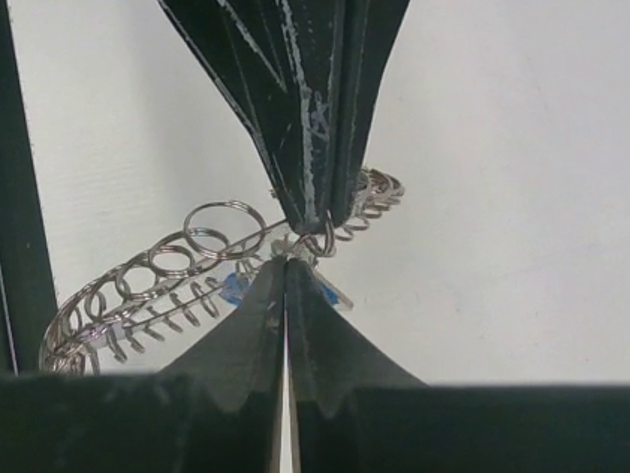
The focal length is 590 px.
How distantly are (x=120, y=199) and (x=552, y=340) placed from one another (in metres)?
0.37

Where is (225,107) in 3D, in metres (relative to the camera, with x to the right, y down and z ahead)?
(-0.073, -0.105, 0.465)

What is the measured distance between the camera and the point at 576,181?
21.00 inches

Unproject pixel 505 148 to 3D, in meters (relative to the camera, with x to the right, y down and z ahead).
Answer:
(0.169, -0.078, 0.522)

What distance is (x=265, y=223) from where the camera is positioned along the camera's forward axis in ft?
1.48

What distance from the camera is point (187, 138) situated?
0.46 meters

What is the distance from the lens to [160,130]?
45.1cm

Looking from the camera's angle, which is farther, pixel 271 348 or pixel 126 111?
pixel 126 111

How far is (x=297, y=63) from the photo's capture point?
0.12 metres

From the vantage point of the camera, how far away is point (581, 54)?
1.849ft

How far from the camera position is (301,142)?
13.5 cm

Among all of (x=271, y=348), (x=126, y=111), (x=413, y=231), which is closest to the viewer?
(x=271, y=348)

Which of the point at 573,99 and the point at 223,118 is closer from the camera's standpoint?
the point at 223,118

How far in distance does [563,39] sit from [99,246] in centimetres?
46.6

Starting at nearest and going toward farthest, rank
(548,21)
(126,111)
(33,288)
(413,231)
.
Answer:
1. (33,288)
2. (126,111)
3. (413,231)
4. (548,21)

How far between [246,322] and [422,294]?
39.0 centimetres

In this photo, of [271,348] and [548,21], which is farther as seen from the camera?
[548,21]

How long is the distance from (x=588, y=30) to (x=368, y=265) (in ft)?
1.10

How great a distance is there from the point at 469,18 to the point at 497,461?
22.43 inches

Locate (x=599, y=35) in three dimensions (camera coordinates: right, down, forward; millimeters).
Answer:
(280, -199, 574)

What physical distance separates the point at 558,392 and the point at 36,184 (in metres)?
0.45

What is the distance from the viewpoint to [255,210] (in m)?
0.46

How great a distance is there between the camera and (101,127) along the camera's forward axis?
1.444 feet
